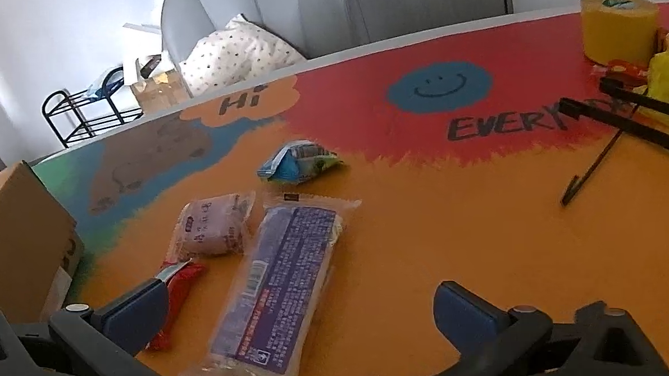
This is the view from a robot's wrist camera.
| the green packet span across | 29 mm |
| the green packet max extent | 49 mm |
